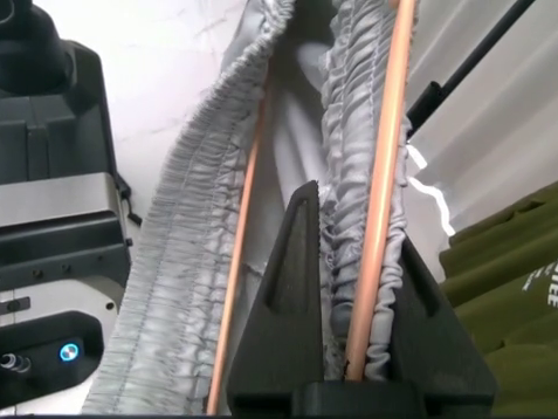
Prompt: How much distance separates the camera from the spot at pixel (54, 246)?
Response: Maybe 16.2 in.

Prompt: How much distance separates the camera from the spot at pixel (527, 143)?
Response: Maybe 47.8 in.

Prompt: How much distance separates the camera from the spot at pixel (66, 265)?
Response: Maybe 16.1 in.

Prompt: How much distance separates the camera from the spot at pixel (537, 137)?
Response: Maybe 46.4 in.

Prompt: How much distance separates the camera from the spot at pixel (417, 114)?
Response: Maybe 29.9 in.

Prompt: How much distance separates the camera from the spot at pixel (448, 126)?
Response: Maybe 59.5 in.

